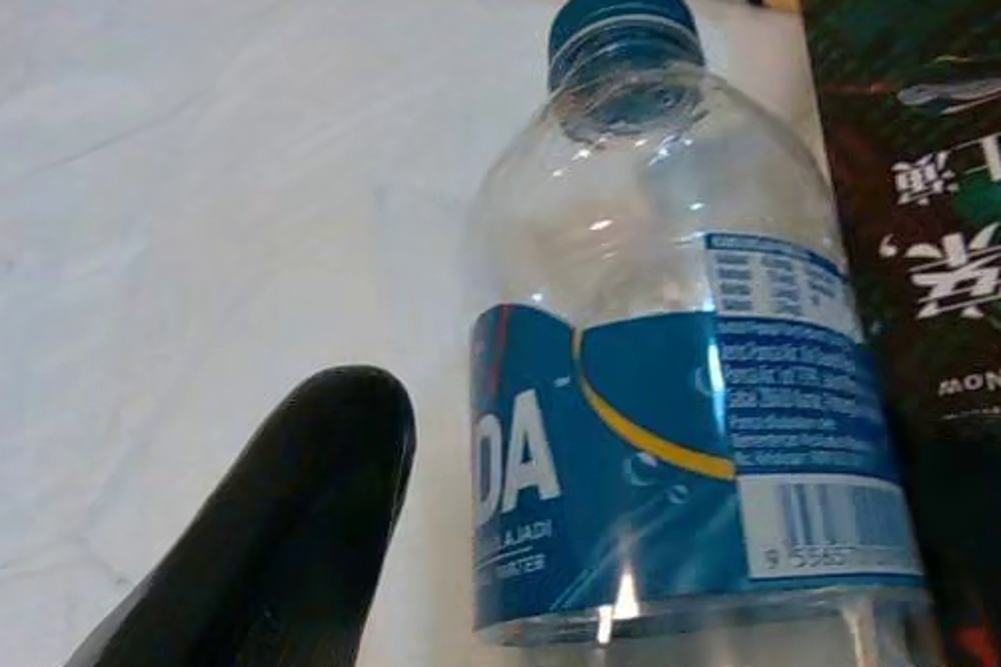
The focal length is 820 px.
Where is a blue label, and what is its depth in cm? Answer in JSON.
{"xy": [694, 452], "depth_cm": 9.2}
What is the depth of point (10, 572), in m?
0.18
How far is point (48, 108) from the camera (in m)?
0.29
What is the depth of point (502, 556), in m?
0.10
